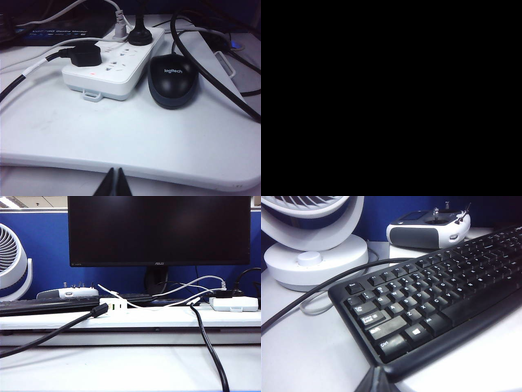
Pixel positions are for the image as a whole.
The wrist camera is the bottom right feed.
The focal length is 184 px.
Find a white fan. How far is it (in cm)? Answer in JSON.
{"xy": [314, 257], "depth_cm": 32.7}
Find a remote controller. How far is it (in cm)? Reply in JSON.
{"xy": [428, 229], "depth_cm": 33.7}
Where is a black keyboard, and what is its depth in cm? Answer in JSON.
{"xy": [432, 294], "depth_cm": 21.7}
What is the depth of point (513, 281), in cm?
23.9
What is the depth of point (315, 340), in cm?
25.5
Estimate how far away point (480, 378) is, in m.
0.160
